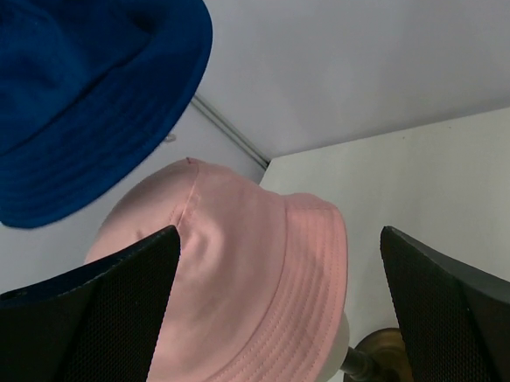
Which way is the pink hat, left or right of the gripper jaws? left
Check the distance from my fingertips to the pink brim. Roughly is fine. ~5 in
